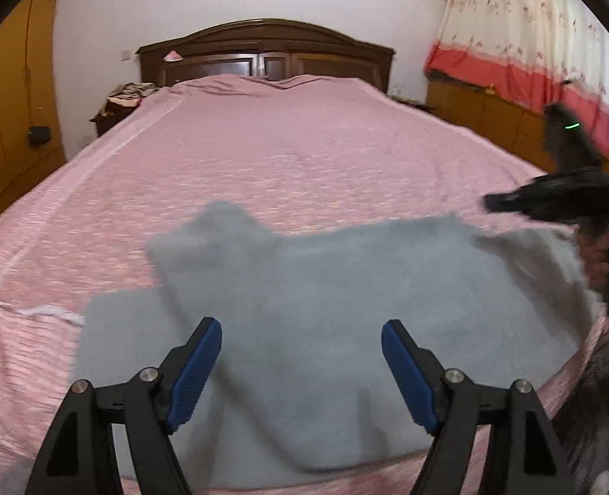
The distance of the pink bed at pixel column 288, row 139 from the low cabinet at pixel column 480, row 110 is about 2.26 m.
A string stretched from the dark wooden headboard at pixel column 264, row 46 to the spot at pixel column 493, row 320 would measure 2.41 m.
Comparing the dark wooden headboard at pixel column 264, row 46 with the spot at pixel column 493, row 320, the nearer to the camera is the spot at pixel column 493, row 320.
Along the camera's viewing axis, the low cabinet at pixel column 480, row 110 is 1.76 m out.
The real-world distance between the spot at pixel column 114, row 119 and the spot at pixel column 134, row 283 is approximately 1.92 m.
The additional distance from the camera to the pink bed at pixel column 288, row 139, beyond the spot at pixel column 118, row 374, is 0.41 m.
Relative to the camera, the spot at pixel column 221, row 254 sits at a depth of 0.24 m.
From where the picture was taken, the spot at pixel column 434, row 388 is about 0.07 m away.
